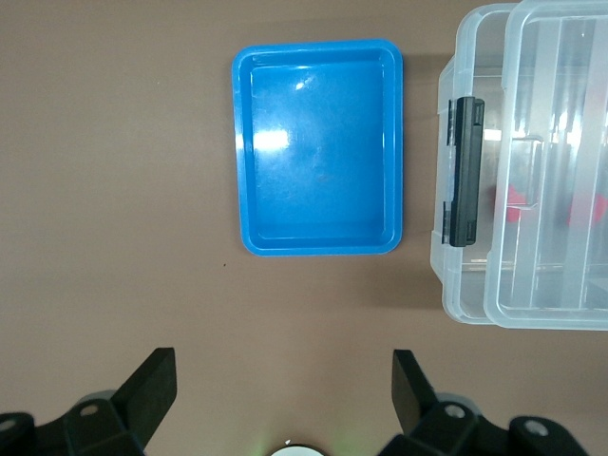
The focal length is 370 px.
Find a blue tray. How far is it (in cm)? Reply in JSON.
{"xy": [319, 104], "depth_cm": 59.9}
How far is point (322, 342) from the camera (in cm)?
66.7
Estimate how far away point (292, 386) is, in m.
0.684
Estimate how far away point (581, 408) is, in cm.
66.5
